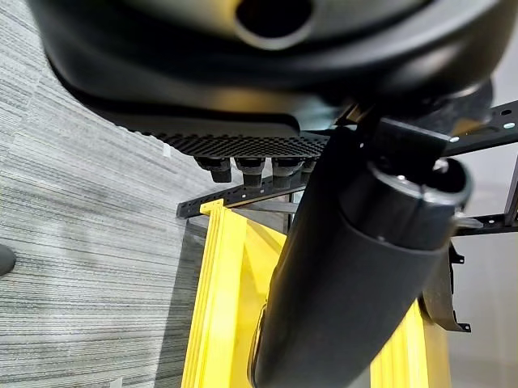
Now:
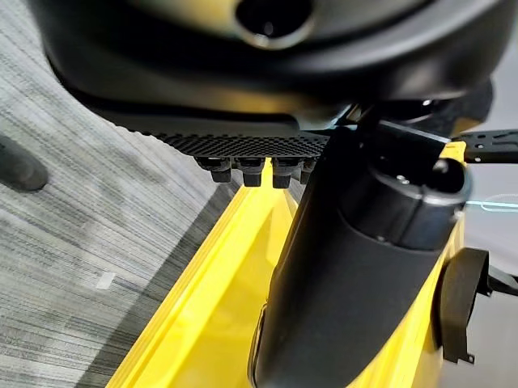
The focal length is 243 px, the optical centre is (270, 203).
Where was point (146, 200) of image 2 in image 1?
[118, 294]
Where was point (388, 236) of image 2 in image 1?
on the gripper
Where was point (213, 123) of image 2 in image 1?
on the gripper
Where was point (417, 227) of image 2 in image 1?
on the gripper
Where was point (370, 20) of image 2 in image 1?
on the gripper
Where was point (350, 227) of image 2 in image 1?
on the gripper
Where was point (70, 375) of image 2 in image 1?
out of view
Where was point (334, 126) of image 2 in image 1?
on the gripper
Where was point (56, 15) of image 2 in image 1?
on the gripper
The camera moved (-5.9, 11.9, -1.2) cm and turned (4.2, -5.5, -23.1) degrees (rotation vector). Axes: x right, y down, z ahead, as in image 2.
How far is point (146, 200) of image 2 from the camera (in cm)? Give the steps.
In image 1: (118, 294)
Lens distortion: small
With the camera's turn undone = (118, 294) rotated by (-4.2, 5.5, 23.1) degrees = (120, 248)
Shift in y = 248 - 200 = 48 px
Pixels from centre = 248 - 203 = 45 px
Depth = (focal length * move down - pixels from centre * move ahead) / shift = (243 * 11.9 - 45 * (-1.2)) / 48 = (2891.7 - (-54)) / 48 = 2945.7 / 48 = 61.4 cm
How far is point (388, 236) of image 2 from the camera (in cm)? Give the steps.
In image 1: it moves with the camera, so can't triangulate
Depth by eye: about 5.5 cm
